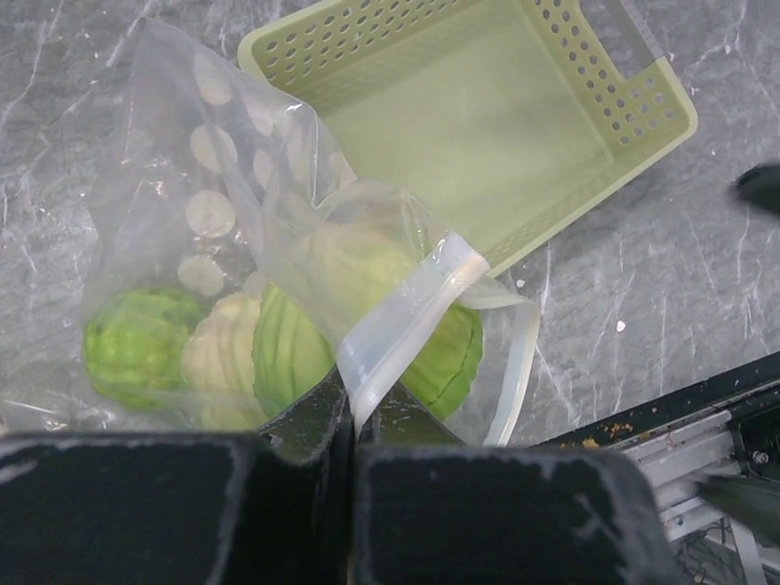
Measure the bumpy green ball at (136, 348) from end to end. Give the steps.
True size ~ 7.8 cm
Edge pixels: (120, 401), (155, 289)
Apparent size = sqrt((155 - 120)**2 + (401 - 289)**2) = 117 px
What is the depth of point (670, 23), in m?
0.487
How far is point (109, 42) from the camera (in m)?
0.346
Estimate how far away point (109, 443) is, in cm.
3.3
